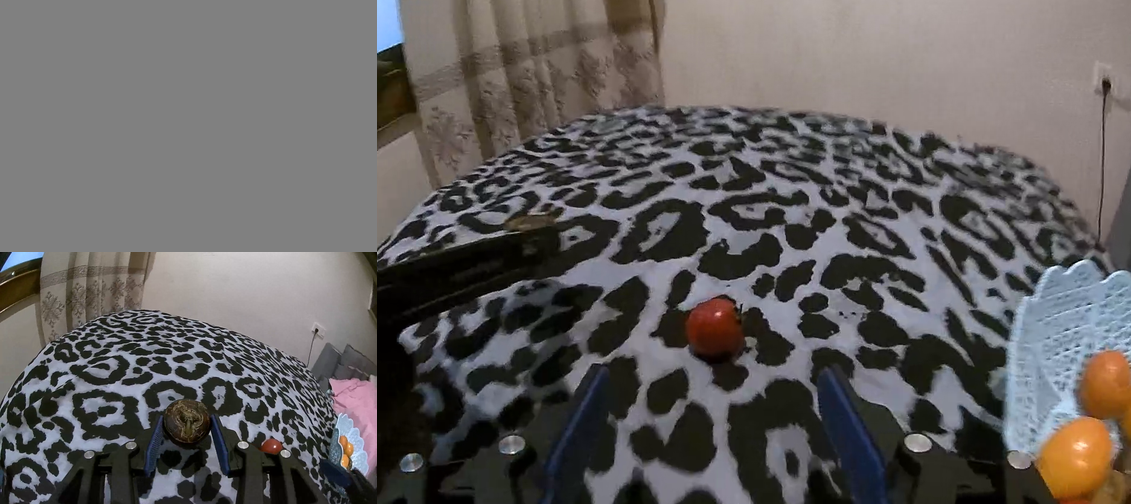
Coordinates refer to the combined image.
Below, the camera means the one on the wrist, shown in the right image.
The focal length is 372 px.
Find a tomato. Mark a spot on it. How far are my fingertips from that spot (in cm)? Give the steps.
Where the fingertips would meet: at (714, 379), depth ≈ 12.9 cm
Tomato: at (714, 330), depth ≈ 18.0 cm
Forward = object depth - fingertip depth = 18.0 - 12.9 = 5.1 cm
Right of the fingertips ≈ 0.1 cm
Down from the fingertips ≈ -1.0 cm
Total distance = sqrt(forward^2 + right^2 + down^2) = sqrt(5.1^2 + 0.1^2 + (-1.0)^2) = 5.2 cm
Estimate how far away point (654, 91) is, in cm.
118.9
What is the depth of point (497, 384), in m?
0.183
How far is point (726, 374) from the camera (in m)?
0.182
